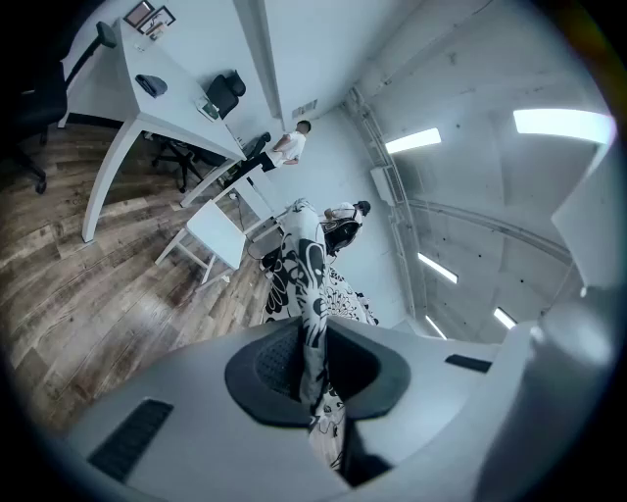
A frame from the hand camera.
The spot at pixel (274, 163) or the spot at pixel (350, 166): which one is farther away from the camera? Answer: spot at pixel (350, 166)
Looking at this photo, what's the depth of the spot at pixel (303, 184), in m? Just the number. Answer: 3.01
What's the camera depth reading for the spot at pixel (205, 221), in m? Just the number. Answer: 0.68
Which one is closer up, the spot at pixel (235, 212) or the spot at pixel (248, 346)? Answer: spot at pixel (248, 346)
Camera-to-spot at pixel (264, 160) range, in m? Just the number. Answer: 1.84
How far from the spot at pixel (235, 212) is the spot at pixel (205, 221), in m? Just the number. Answer: 1.45
